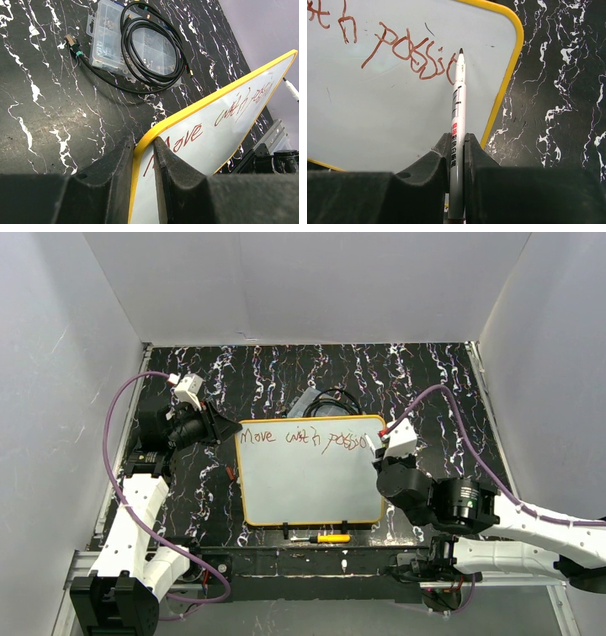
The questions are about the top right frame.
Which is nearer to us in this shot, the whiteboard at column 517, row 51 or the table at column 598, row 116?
The whiteboard.
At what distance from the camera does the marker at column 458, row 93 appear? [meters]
Estimated at 0.149m.
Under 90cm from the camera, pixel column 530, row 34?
Yes.
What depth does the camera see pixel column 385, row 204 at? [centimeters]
Pixel column 385, row 204 sits about 3.1cm away.
